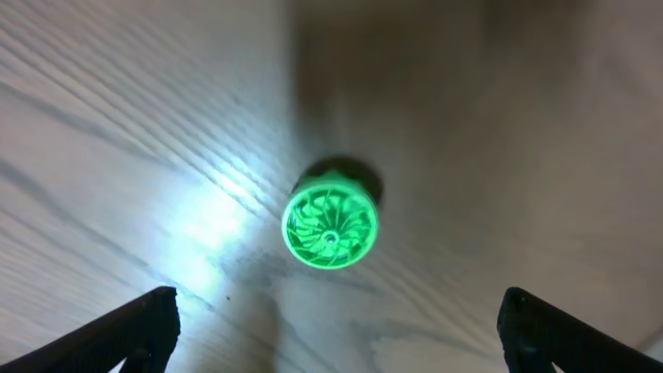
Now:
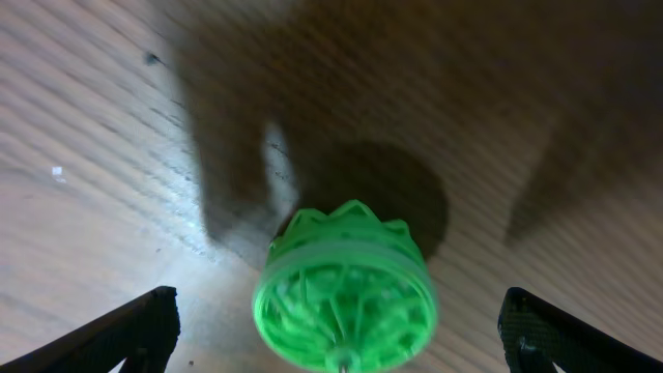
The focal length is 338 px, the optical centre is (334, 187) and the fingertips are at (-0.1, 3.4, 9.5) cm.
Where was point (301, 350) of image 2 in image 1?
[308, 242]
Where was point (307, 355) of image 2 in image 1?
[310, 247]
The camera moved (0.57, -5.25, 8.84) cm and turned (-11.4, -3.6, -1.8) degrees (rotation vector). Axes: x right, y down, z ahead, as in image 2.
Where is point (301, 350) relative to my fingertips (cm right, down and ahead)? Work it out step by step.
Match in image 1: (308, 242)
Lens distortion: small
Without the rotation = (308, 242) rotated by (11.4, 3.6, 1.8) degrees = (329, 174)
Parallax in y = 174 - 350 = -176 px
Pixels from centre = 174 - 187 = -13 px
Depth = (focal length · move down - pixels from centre · move ahead) / parallax = (338 · (-5.25) - (-13) · 8.84) / (-176) = (-1774.5 - (-114.92)) / (-176) = -1659.58 / (-176) = 9.4 cm
Right of the camera = (x - centre x) · depth / focal length = (301 - 334) · 9.4 / 338 = -0.9 cm
Down from the camera = (y - centre y) · depth / focal length = (350 - 187) · 9.4 / 338 = 4.5 cm
Offset = (right, down, depth) - fingertips = (-0.9, 4.5, 9.4) - (-0.1, 3.4, 9.5) = (-0.8, 1.1, -0.1) cm
Is that point where the fingertips would close? maybe
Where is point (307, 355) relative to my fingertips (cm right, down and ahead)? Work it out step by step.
Match in image 1: (310, 247)
Lens distortion: small
Without the rotation = (310, 247) rotated by (11.4, 3.6, 1.8) degrees = (331, 179)
Parallax in y = 179 - 355 = -176 px
Pixels from centre = 179 - 187 = -8 px
Depth = (focal length · move down - pixels from centre · move ahead) / parallax = (338 · (-5.25) - (-8) · 8.84) / (-176) = (-1774.5 - (-70.72)) / (-176) = -1703.78 / (-176) = 9.7 cm
Right of the camera = (x - centre x) · depth / focal length = (307 - 334) · 9.7 / 338 = -0.8 cm
Down from the camera = (y - centre y) · depth / focal length = (355 - 187) · 9.7 / 338 = 4.8 cm
Offset = (right, down, depth) - fingertips = (-0.8, 4.8, 9.7) - (-0.1, 3.4, 9.5) = (-0.7, 1.4, 0.2) cm
Is that point where the fingertips would close? maybe
